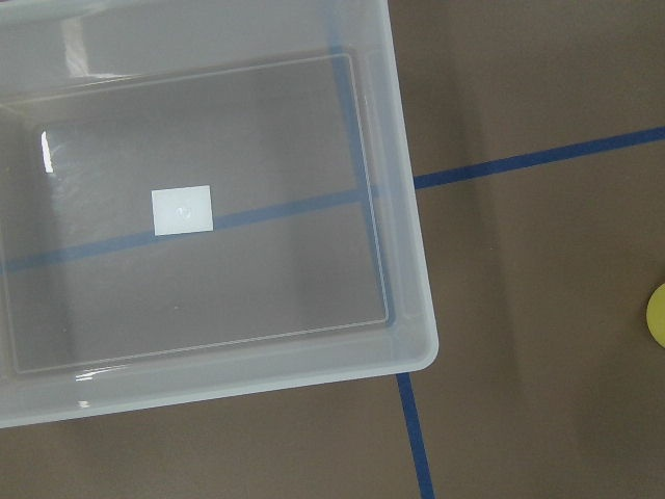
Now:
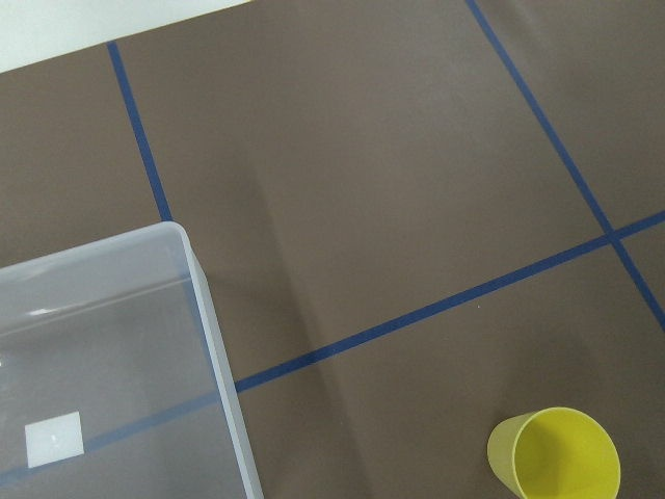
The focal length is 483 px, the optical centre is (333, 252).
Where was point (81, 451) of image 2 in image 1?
[210, 228]
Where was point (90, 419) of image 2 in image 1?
[221, 196]
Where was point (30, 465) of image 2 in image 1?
[157, 232]
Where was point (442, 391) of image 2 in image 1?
[610, 235]
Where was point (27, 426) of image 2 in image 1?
[154, 192]
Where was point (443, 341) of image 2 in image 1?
[625, 180]
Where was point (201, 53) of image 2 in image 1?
out of view
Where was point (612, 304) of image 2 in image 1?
out of view
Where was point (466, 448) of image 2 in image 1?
[623, 299]
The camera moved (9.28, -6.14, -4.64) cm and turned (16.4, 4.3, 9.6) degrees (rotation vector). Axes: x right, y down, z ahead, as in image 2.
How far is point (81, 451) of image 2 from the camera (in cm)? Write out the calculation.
Same point in image 1: (210, 228)
Lens distortion: small
Corrected for the turn = (210, 228) rotated by (-16.4, -4.3, -9.6) degrees = (175, 395)
Disparity in x = 175 - 81 = 94 px
Pixels from centre = 175 - 333 = -158 px
Depth = (focal length * move right - pixels from centre * move ahead) / disparity = (483 * 9.28 - (-158) * (-4.64)) / 94 = (4482.24 - 733.12) / 94 = 3749.12 / 94 = 39.9 cm
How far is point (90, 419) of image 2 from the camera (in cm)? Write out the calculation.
Same point in image 1: (221, 196)
Lens distortion: small
Corrected for the turn = (221, 196) rotated by (-16.4, -4.3, -9.6) degrees = (184, 359)
Disparity in x = 184 - 90 = 94 px
Pixels from centre = 184 - 333 = -149 px
Depth = (focal length * move right - pixels from centre * move ahead) / disparity = (483 * 9.28 - (-149) * (-4.64)) / 94 = (4482.24 - 691.36) / 94 = 3790.88 / 94 = 40.3 cm
